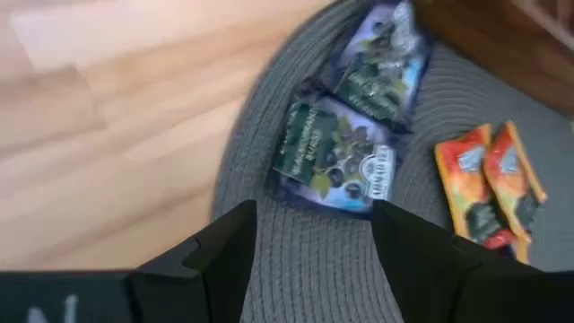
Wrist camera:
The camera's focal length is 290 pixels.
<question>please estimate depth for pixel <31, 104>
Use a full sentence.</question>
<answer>The z-distance from the camera to pixel <31, 104> is 104 millimetres.</answer>
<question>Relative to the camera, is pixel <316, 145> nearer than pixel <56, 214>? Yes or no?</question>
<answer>no</answer>
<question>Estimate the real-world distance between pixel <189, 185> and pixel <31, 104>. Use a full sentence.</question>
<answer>Pixel <189, 185> and pixel <31, 104> sit about 63 millimetres from each other.</answer>
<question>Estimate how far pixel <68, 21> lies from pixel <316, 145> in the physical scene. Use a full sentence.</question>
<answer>From pixel <316, 145> to pixel <68, 21> it is 116 millimetres.</answer>
